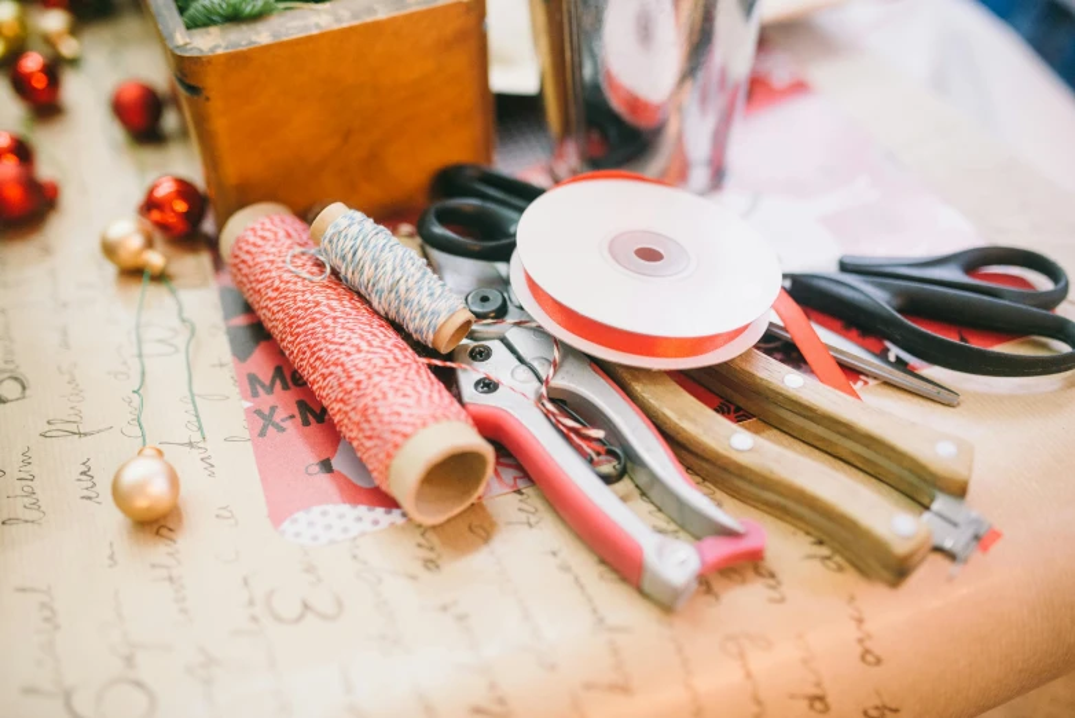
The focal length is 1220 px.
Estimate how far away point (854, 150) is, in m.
0.57
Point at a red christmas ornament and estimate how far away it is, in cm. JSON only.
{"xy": [173, 207], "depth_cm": 50.0}
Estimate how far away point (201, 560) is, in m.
0.40
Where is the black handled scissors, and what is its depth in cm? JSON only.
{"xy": [474, 212], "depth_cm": 48.0}
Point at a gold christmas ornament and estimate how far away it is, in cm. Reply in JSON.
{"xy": [146, 486], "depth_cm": 39.4}
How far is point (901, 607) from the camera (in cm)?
38.6
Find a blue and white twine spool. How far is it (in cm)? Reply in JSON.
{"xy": [393, 279], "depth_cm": 42.6}
